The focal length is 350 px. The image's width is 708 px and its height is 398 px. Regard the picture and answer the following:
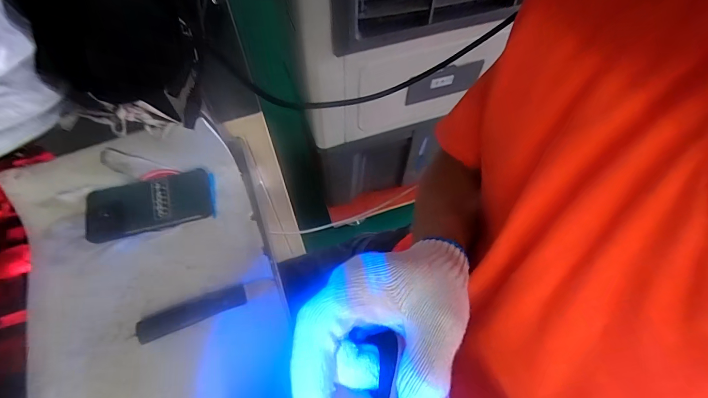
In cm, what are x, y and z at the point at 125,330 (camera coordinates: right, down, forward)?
(-28.7, 16.6, 43.7)

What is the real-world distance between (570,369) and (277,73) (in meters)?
0.970

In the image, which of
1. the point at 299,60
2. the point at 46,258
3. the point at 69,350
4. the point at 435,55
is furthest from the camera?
the point at 299,60

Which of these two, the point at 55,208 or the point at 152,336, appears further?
the point at 55,208

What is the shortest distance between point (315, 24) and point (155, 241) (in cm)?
68.0

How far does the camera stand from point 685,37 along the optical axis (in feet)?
0.538

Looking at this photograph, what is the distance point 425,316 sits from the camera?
0.706 ft

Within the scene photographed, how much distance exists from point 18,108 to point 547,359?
16.49 inches

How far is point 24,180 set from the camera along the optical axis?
0.481m

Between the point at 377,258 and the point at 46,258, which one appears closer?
the point at 377,258

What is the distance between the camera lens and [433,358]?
199mm

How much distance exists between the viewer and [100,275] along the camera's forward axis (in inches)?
18.34

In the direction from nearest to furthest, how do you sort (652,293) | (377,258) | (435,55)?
(652,293) < (377,258) < (435,55)

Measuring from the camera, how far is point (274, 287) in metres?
0.463

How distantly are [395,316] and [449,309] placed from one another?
3.4cm

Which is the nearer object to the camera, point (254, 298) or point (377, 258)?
point (377, 258)

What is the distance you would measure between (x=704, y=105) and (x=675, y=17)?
0.149 ft

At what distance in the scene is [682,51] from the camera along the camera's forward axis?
0.541ft

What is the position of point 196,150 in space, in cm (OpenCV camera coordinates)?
(-23.2, -7.1, 51.4)

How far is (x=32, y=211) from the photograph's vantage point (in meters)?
0.496

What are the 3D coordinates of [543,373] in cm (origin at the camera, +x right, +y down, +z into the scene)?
(12.8, 11.8, 23.6)

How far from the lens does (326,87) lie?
0.755 meters

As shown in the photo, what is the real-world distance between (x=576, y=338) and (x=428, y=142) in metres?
0.883
